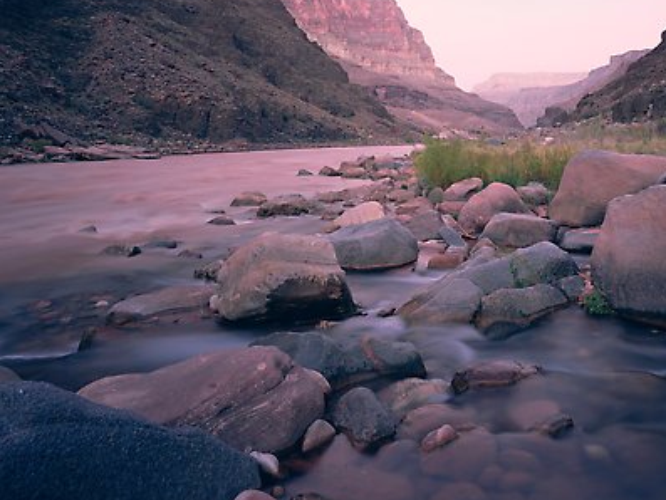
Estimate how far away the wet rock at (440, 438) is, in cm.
269.5
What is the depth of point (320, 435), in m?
2.712
